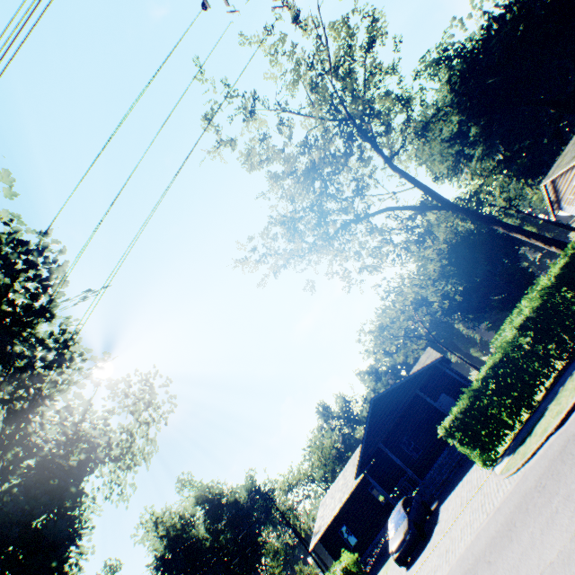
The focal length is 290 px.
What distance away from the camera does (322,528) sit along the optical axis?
26516 mm

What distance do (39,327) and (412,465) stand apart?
91.8 ft

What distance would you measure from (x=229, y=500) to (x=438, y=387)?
75959mm

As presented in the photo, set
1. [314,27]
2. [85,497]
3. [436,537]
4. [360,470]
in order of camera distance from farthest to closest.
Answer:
[360,470], [314,27], [85,497], [436,537]

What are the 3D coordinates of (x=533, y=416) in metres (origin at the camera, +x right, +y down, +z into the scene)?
(9.47, 4.97, 11.08)

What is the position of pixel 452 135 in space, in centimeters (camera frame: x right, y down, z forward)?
(2882, -2662, 5025)

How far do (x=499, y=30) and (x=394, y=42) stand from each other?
4627cm

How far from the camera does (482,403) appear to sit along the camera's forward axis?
40.4ft

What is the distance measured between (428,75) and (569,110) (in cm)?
2394

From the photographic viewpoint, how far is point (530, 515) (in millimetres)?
6758

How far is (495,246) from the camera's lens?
159ft

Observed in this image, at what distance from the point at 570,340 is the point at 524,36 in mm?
53373

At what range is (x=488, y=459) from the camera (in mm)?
11562

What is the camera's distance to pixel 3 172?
29.6 feet

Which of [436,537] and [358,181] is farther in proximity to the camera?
[358,181]

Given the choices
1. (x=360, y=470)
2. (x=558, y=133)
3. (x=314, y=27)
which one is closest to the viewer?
(x=314, y=27)

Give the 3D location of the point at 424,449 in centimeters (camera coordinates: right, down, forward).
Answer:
(1166, 1380, 2447)

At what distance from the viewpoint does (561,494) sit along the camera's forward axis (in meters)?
6.18

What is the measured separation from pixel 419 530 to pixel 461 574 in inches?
325

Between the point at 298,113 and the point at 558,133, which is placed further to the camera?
the point at 558,133

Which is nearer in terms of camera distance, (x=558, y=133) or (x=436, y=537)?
(x=436, y=537)

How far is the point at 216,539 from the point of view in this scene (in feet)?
209

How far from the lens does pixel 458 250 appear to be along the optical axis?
4775cm
